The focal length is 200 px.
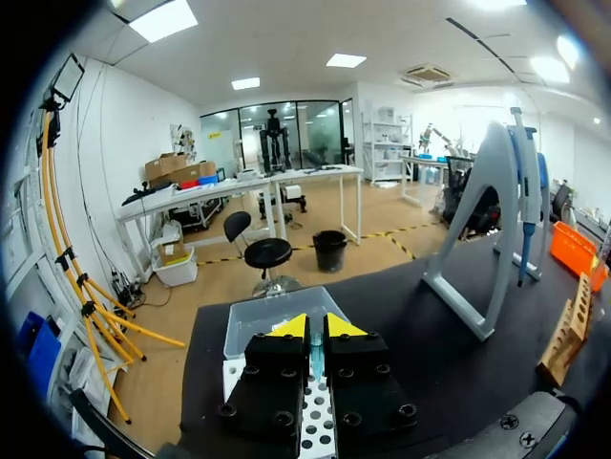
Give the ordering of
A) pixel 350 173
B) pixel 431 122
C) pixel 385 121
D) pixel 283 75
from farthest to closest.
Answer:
1. pixel 385 121
2. pixel 283 75
3. pixel 431 122
4. pixel 350 173

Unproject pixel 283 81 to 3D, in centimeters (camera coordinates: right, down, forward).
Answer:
(-74.7, -363.1, 358.8)

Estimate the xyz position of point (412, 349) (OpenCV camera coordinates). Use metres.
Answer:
(0.123, 0.139, 0.209)

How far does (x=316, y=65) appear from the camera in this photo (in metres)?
2.798

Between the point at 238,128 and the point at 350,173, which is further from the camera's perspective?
the point at 238,128

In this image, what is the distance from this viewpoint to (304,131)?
507.8cm

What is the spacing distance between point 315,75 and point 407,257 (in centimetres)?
412.4

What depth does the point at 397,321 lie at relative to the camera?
0.253 metres

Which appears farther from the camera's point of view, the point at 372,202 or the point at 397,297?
the point at 372,202

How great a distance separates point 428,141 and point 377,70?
209.1 centimetres

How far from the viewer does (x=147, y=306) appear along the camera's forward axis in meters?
1.244

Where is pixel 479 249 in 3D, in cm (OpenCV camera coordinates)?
(41.5, 2.4, 38.9)

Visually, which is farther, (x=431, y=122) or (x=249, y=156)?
(x=249, y=156)

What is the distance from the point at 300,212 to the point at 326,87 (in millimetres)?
3856

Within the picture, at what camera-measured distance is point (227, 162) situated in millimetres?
4926

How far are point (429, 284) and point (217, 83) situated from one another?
467.3cm

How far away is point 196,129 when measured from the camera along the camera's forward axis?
3925 millimetres

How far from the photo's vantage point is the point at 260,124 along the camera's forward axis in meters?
4.770

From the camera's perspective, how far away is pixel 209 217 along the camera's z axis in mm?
2770

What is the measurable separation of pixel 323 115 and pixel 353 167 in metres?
4.266

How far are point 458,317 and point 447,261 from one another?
0.159 metres

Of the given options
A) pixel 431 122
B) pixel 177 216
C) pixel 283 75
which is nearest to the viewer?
pixel 431 122

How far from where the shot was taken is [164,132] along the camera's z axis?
7.972ft
